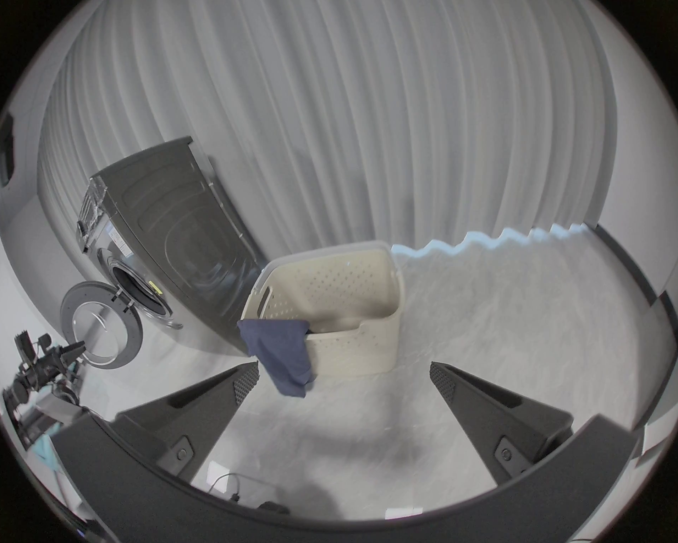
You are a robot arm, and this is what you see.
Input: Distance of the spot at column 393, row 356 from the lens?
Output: 457 mm
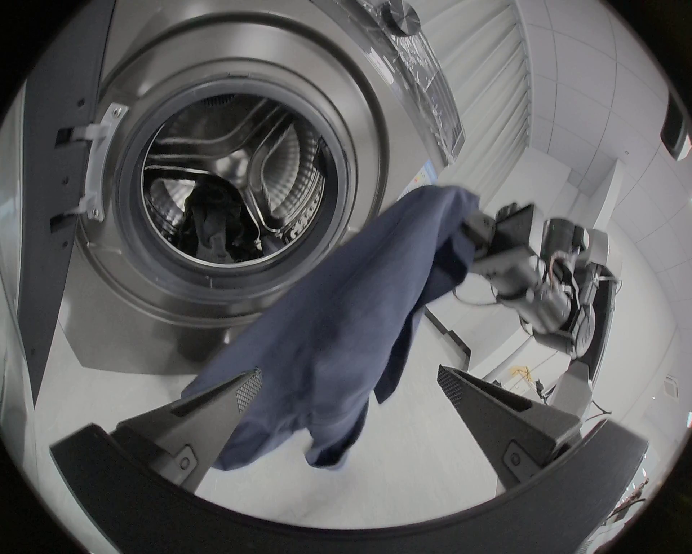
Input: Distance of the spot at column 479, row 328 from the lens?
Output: 1932 mm
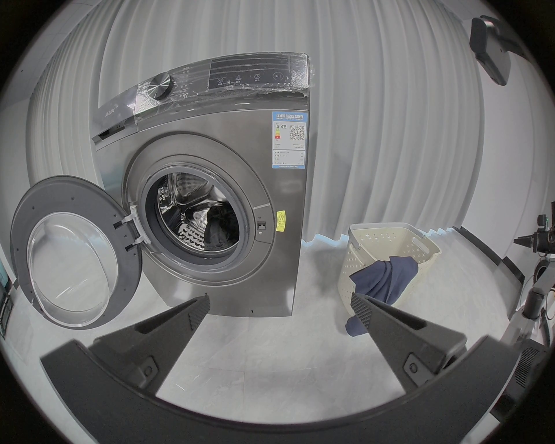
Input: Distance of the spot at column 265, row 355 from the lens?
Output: 439 mm
